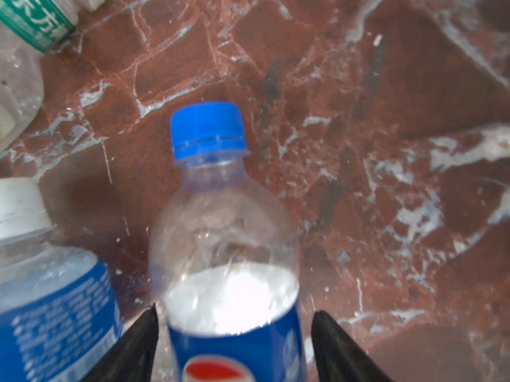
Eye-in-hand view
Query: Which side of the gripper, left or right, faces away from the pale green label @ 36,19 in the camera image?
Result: Right.
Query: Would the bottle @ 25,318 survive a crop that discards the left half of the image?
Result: No.
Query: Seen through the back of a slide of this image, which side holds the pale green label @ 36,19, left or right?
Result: Right.
